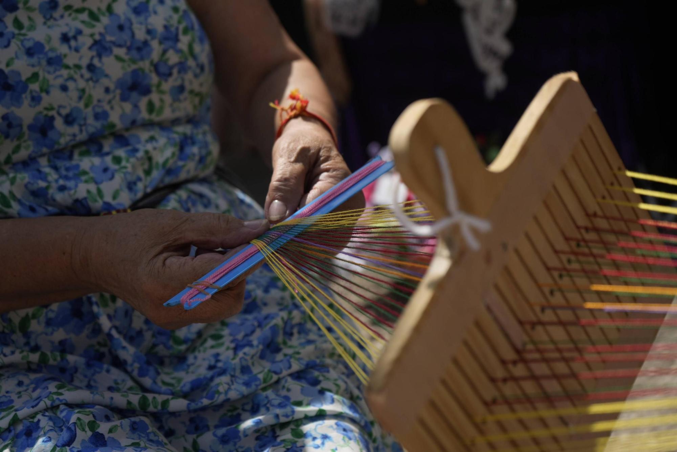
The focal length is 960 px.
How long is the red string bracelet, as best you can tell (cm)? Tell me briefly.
It measures roughly 8.4 cm.
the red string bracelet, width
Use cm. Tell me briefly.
It measures about 5.3 cm.
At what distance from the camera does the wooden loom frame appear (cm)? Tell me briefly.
The depth is 67.5 cm.
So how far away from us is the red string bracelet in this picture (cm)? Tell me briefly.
That's 103.7 cm.
